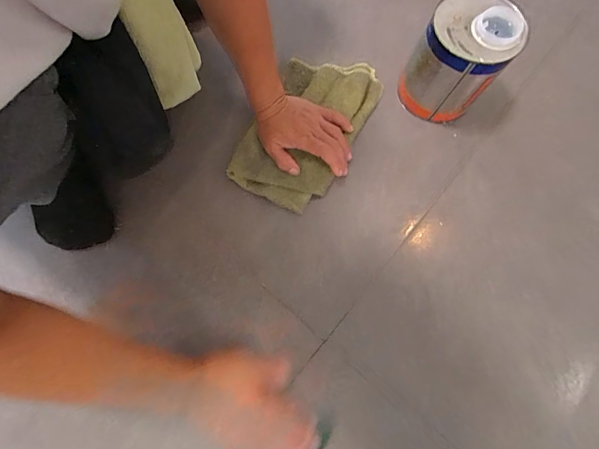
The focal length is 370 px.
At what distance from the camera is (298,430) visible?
1.326 ft

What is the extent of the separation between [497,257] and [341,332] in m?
0.203

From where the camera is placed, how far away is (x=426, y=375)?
0.441 meters

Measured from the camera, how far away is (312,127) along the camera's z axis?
454mm

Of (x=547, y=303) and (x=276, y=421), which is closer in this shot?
(x=276, y=421)

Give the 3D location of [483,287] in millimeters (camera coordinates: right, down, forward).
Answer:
(208, 70, 456)

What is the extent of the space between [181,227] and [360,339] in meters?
0.256

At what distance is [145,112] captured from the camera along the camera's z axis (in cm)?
43.2

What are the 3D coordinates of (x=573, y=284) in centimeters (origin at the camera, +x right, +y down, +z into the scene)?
(30.8, 6.6, 46.0)

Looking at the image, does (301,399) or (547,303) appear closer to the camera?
(301,399)

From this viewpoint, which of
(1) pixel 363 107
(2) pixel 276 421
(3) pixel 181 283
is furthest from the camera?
(1) pixel 363 107

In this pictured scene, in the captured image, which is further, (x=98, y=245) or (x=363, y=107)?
(x=363, y=107)

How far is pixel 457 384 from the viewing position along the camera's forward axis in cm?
44.1

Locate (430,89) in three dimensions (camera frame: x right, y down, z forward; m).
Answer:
(0.156, -0.164, 0.453)

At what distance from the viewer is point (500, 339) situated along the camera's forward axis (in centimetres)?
44.5

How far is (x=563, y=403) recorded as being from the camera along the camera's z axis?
1.419 ft

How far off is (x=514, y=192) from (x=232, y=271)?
358 millimetres

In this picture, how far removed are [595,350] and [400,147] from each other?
302mm

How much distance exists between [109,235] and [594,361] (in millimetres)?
561

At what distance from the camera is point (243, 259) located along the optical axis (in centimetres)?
46.0

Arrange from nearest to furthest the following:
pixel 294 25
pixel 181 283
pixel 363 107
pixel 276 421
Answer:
pixel 276 421 < pixel 181 283 < pixel 363 107 < pixel 294 25

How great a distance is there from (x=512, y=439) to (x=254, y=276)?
32.1 centimetres

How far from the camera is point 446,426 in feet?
1.415
